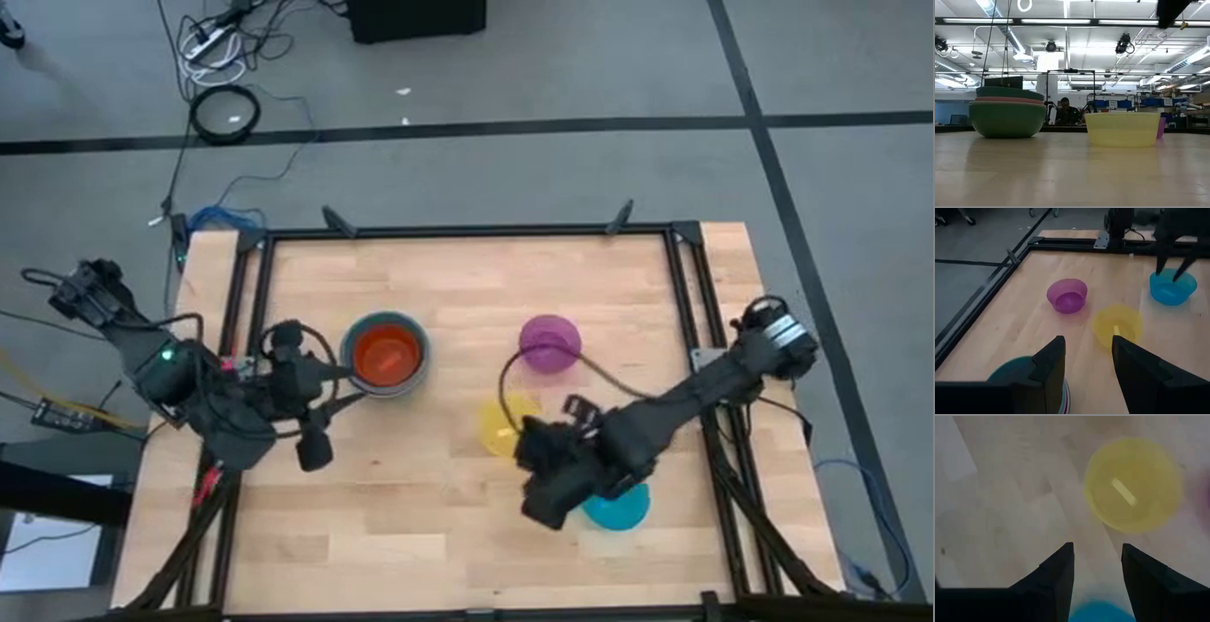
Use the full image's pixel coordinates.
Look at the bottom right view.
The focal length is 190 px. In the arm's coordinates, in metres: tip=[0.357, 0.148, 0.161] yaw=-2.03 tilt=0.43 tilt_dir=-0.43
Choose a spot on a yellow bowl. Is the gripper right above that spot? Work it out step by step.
Yellow bowl: at (1134, 483)
Spot straight below the gripper: (1086, 540)
Error right in the picture ≈ 0.069 m
Error up in the picture ≈ 0.082 m
Picture right, in the arm's axes = (cos(yaw), sin(yaw)) = (cos(-2.03), sin(-2.03)) = (-0.443, -0.896)
Picture up, in the arm's axes = (-sin(yaw), cos(yaw)) = (0.896, -0.443)
Move = error right · picture right + error up · picture up = 0.069 · (-0.443, -0.896) + 0.082 · (0.896, -0.443) = (0.043, -0.098) m
New position = tip + move = (0.357, 0.148) + (0.043, -0.098) = (0.400, 0.050) m
Length of the move = √(0.043² + (-0.098)²) = 0.107 m
Lined up (within 0.02 m)? 0.107 ≥ 0.02, so no
